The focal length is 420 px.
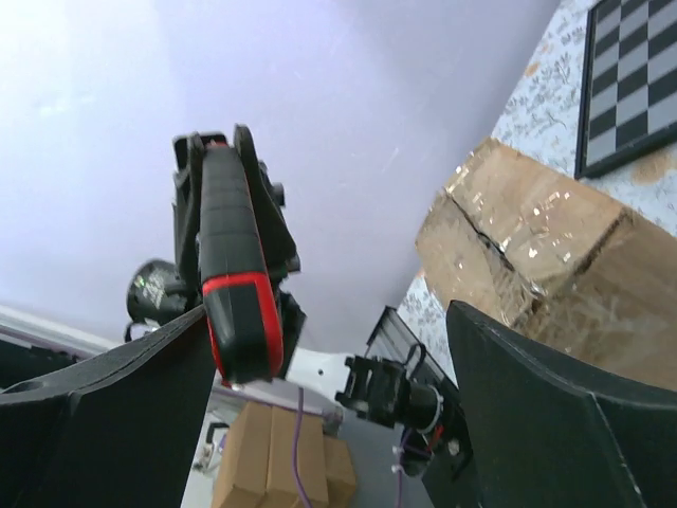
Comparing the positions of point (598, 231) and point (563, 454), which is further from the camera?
point (598, 231)

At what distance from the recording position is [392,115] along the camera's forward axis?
784 mm

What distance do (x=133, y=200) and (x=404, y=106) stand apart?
528mm

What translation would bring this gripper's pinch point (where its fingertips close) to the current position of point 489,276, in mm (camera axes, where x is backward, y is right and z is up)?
(-86, 87, 9)

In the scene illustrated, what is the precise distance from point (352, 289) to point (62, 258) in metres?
0.544

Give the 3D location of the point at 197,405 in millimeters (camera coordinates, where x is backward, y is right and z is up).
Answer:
(-121, -42, -43)

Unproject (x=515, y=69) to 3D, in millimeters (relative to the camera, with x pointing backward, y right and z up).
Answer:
(-801, 344, 368)

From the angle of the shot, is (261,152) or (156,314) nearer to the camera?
(156,314)

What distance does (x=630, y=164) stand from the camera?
0.454 m

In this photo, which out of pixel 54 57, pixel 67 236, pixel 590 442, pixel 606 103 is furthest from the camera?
pixel 67 236

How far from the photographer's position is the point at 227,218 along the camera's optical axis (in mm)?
129

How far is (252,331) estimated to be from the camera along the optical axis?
0.099 m

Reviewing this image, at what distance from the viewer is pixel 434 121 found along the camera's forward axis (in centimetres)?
79.9

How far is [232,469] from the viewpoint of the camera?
0.642m

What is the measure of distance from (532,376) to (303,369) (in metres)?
0.489

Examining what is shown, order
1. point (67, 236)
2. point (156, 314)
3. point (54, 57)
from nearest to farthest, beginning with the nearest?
point (156, 314)
point (54, 57)
point (67, 236)

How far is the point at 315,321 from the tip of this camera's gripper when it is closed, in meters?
0.718

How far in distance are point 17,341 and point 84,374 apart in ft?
2.756

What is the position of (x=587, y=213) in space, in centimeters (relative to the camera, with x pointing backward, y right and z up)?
(-19.1, 11.5, 2.1)

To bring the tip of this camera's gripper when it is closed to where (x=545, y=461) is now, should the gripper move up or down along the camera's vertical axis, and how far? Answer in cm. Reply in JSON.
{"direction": "down", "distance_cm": 2.0}

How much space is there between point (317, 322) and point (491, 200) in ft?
2.058

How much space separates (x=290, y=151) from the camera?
769mm

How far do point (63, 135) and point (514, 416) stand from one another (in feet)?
2.723

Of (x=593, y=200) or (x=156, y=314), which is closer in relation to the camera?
(x=593, y=200)

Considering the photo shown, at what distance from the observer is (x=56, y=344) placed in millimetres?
735

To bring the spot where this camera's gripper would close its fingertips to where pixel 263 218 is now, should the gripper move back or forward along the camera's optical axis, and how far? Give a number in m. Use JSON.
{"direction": "forward", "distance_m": 0.062}

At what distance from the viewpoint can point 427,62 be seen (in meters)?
0.772
